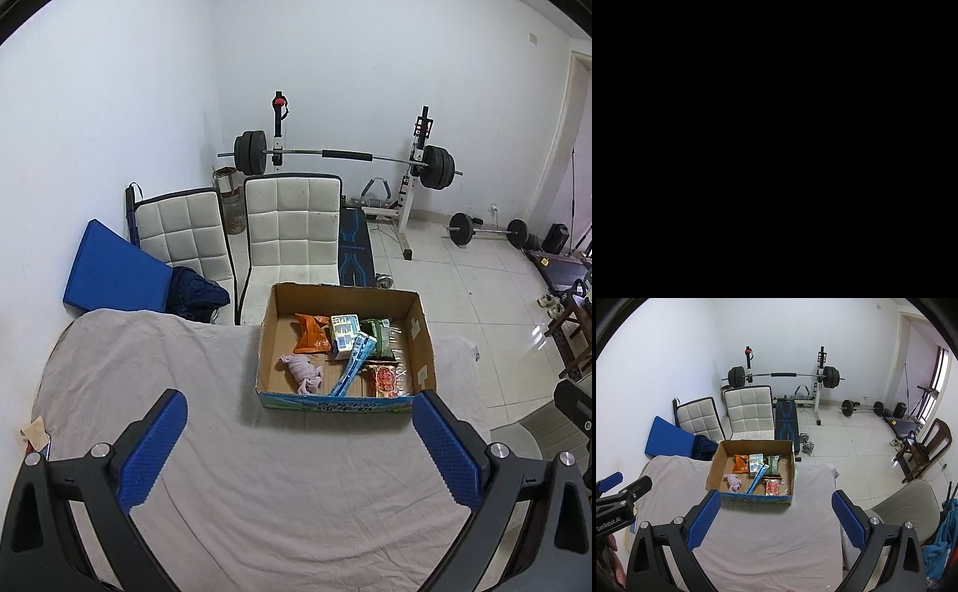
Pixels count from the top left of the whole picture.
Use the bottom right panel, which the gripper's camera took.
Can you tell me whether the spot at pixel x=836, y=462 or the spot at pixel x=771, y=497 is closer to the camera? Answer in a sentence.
Between the spot at pixel x=836, y=462 and the spot at pixel x=771, y=497, the one closer to the camera is the spot at pixel x=771, y=497.
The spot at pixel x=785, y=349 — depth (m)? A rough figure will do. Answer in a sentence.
In camera coordinates, the spot at pixel x=785, y=349 has a depth of 1.57 m.
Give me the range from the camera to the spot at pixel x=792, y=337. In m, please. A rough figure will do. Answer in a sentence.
The camera is separated from the spot at pixel x=792, y=337 by 1.43 m.
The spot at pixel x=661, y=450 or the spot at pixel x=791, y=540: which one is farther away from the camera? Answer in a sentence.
Ranking the spot at pixel x=661, y=450 and the spot at pixel x=791, y=540 by depth, the farther comes out as the spot at pixel x=661, y=450.
